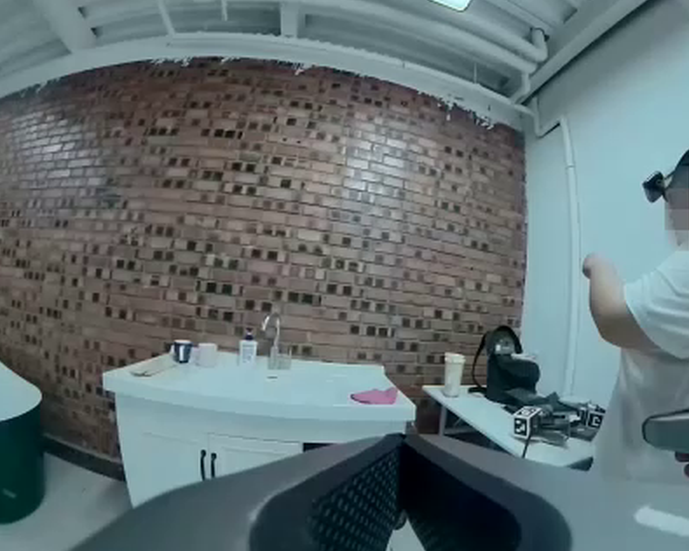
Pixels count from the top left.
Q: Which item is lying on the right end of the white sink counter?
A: A pink cloth-like item is lying on the right end of the white sink counter.
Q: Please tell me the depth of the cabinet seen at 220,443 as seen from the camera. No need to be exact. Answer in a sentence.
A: The picture puts the cabinet seen at 220,443 at a depth of 72 cm.
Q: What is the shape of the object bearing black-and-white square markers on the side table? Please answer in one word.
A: Cube
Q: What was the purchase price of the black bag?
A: The price of the black bag cannot be determined from the photo.
